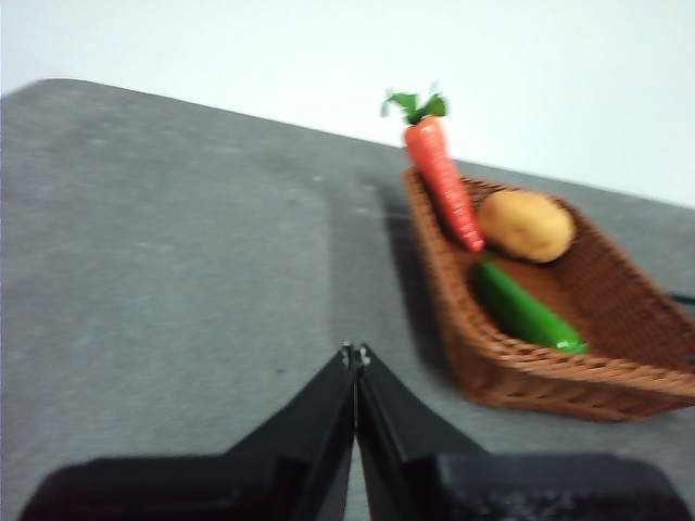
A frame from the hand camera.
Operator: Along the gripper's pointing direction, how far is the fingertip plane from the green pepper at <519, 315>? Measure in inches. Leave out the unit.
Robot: 8.3
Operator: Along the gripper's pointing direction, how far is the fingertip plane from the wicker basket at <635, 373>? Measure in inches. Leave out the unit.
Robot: 4.9
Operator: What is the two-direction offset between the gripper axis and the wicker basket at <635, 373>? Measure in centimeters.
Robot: 15.8 to the right, 8.6 down
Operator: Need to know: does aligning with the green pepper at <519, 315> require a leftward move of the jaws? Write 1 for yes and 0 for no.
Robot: 0
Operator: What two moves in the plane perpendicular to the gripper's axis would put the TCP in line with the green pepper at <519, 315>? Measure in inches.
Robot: 4.7 to the right, 3.6 down
